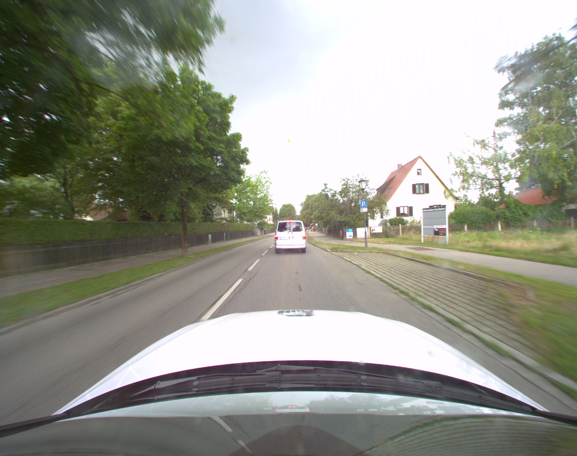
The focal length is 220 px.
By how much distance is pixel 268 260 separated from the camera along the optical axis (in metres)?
10.6

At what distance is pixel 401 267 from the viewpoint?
299 inches

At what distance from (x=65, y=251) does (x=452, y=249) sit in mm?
17914

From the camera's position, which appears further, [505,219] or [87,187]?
[505,219]

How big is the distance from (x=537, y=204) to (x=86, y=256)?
130ft

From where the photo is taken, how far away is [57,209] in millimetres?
11188

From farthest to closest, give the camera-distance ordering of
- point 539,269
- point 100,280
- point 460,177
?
1. point 460,177
2. point 100,280
3. point 539,269

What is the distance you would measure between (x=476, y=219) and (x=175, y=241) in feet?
85.1

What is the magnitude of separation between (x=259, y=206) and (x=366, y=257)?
1181 inches

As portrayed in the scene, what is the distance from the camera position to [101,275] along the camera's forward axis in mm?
8334

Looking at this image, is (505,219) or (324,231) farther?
(324,231)

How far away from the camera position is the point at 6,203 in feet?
35.2

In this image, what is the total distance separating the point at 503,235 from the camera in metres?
16.2

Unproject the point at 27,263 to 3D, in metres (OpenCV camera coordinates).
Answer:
(-9.57, 1.28, 8.29)

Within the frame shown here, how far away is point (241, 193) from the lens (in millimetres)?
42408

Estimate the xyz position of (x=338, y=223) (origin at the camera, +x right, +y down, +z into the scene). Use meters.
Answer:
(5.49, -0.53, 24.20)

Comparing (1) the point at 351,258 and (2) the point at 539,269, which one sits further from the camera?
(1) the point at 351,258

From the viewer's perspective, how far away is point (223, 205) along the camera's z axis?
30722 mm

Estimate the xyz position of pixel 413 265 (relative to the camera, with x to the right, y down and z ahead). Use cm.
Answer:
(438, 131, 764)

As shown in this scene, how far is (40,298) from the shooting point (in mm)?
5601

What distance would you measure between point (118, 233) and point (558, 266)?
1821cm

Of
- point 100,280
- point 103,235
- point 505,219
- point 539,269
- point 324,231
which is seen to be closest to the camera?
point 539,269

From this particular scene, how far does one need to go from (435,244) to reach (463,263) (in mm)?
6863
